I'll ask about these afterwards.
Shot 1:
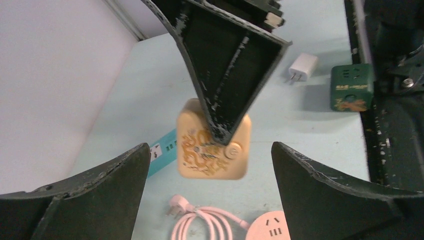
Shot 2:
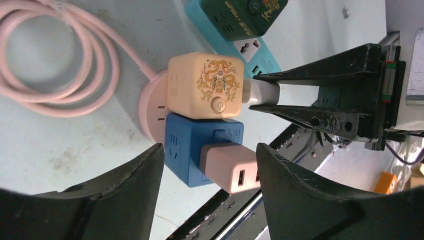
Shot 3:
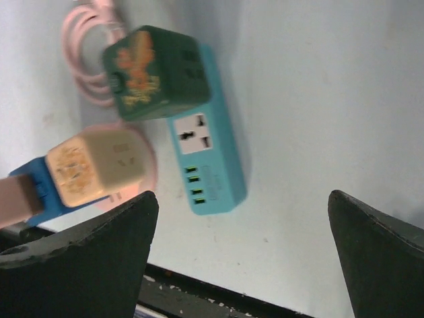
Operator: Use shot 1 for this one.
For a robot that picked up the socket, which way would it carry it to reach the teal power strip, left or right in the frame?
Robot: left
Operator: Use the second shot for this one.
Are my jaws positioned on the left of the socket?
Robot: Yes.
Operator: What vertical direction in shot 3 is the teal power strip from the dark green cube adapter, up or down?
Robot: down
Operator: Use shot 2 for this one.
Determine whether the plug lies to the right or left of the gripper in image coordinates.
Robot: right
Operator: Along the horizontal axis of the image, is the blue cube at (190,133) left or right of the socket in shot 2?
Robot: left
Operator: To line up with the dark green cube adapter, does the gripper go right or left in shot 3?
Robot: left
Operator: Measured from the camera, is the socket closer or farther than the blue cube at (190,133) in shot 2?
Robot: farther
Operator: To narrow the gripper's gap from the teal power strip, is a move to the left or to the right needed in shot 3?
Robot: left
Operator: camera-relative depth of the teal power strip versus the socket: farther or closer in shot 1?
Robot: farther
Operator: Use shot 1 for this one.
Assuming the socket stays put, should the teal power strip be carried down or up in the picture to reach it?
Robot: down
